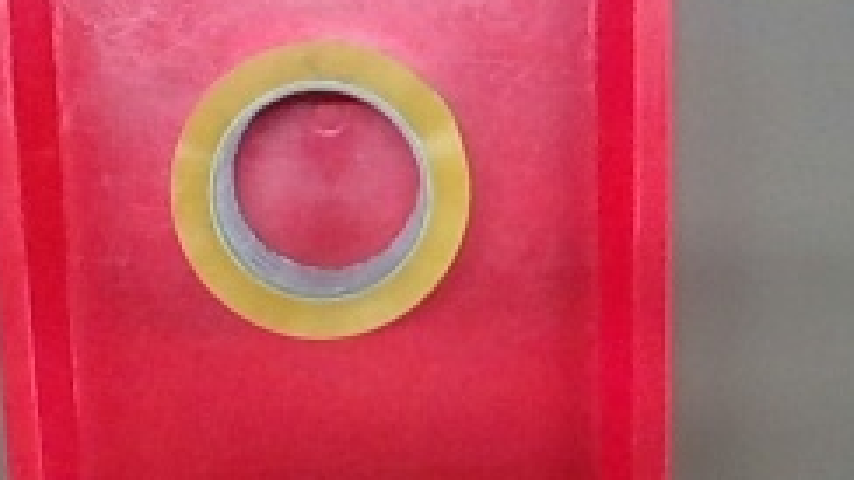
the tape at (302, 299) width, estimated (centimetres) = 11.1
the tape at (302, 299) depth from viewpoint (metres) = 0.511
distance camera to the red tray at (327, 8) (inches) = 21.4
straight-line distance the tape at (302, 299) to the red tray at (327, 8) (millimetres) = 120
